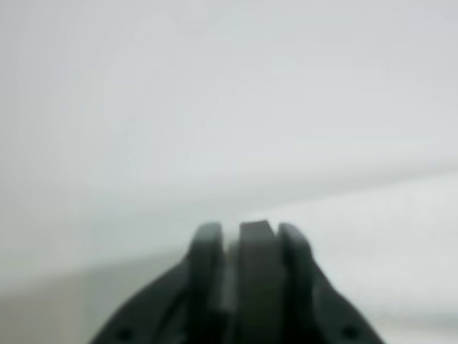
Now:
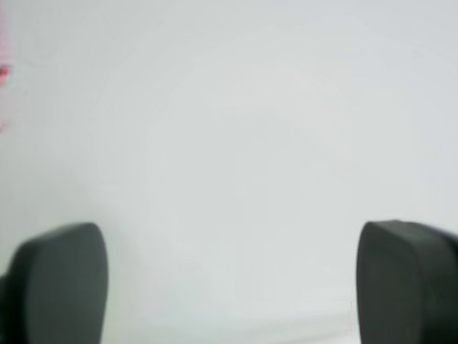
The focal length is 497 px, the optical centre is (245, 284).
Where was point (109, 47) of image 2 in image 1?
out of view
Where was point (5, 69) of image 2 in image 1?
out of view
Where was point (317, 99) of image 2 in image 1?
out of view
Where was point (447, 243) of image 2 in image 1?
on the gripper
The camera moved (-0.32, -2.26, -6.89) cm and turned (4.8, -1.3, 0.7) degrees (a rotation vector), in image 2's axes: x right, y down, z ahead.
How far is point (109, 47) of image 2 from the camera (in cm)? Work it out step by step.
Match in image 1: out of view, so can't triangulate
Depth by eye ≈ 31.0 cm
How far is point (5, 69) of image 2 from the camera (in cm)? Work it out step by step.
Match in image 1: out of view, so can't triangulate
Depth by eye ≈ 31.6 cm
